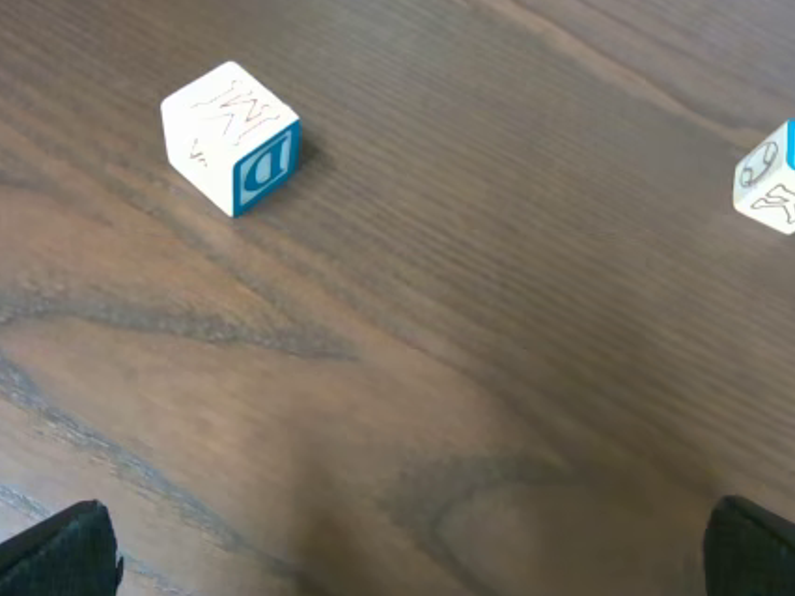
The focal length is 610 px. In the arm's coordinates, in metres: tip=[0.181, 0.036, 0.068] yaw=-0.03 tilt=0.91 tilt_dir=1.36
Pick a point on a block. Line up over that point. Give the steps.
Block: pixel (230, 127)
Going straight down, the gripper lands at: (331, 579)
Error right in the image: about -0.043 m
Error up in the image: about 0.119 m
Image right, in the arm's axes = (cos(yaw), sin(yaw)) = (cos(-0.03), sin(-0.03)) = (1.000, -0.030)
Image up, in the arm's axes = (-sin(yaw), cos(yaw)) = (0.030, 1.000)
Move = error right * image right + error up * image up = -0.043 * (1.000, -0.030) + 0.119 * (0.030, 1.000) = (-0.039, 0.120) m
Target = tip + move = (0.181, 0.036) + (-0.039, 0.120) = (0.142, 0.156) m
Distance to move = sqrt((-0.039)^2 + 0.120^2) = 0.126 m
Lined up to begin with (within 0.02 m)? 0.126 >= 0.02, so no
